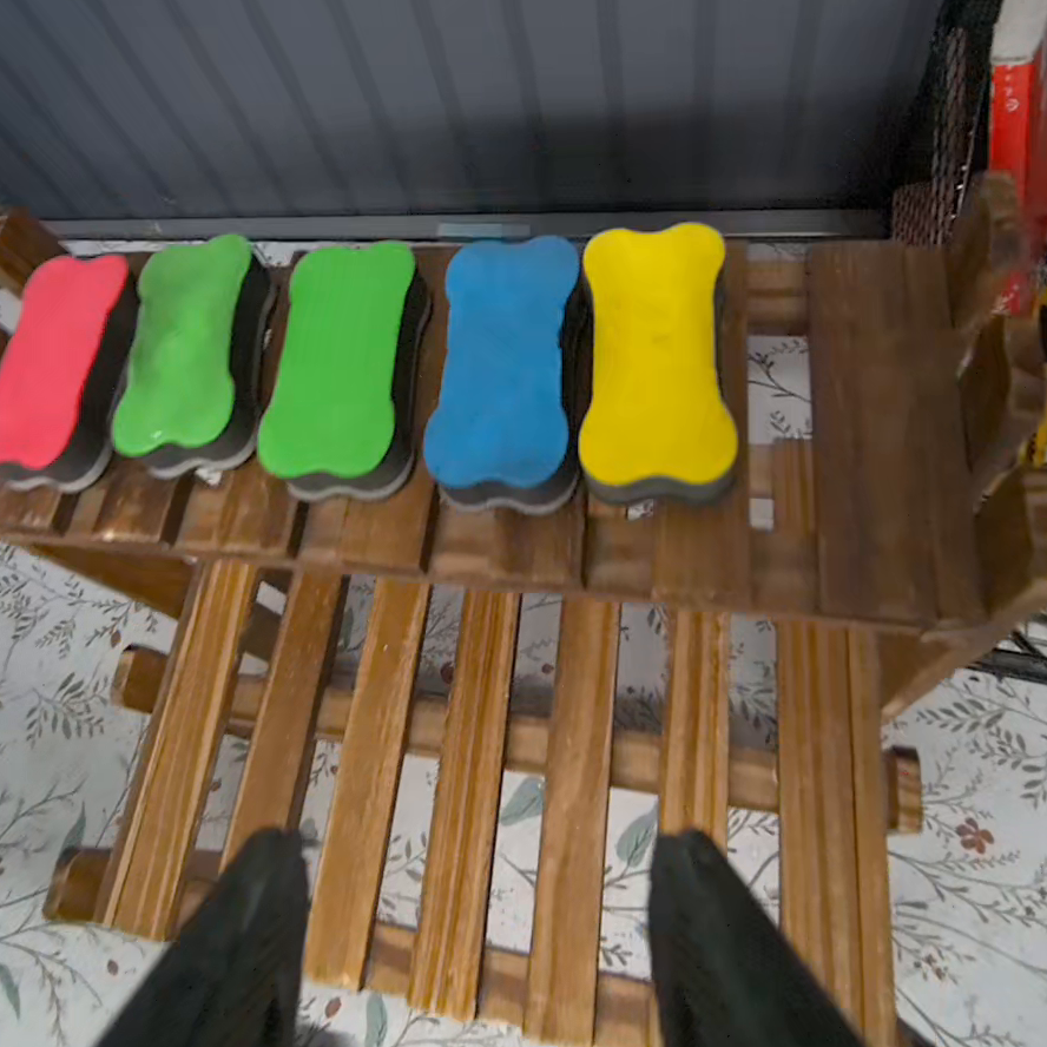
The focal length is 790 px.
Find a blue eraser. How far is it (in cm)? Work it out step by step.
Location: (500, 440)
Endpoints: (495, 504), (506, 243)
Apparent size = √((506 − 495)² + (504 − 243)²) = 261 px
Real size ≈ 7.1 cm
Depth = focal length × real size / apparent size = 790 × 7.1 / 261 = 21.5 cm
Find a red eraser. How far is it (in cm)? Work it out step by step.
Location: (44, 415)
Endpoints: (28, 470), (76, 257)
Apparent size = √((76 − 28)² + (470 − 257)²) = 218 px
Real size ≈ 7.0 cm
Depth = focal length × real size / apparent size = 790 × 7.0 / 218 = 25.4 cm
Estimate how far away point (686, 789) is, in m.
0.28
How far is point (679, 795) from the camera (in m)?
0.28
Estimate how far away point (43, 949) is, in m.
0.46
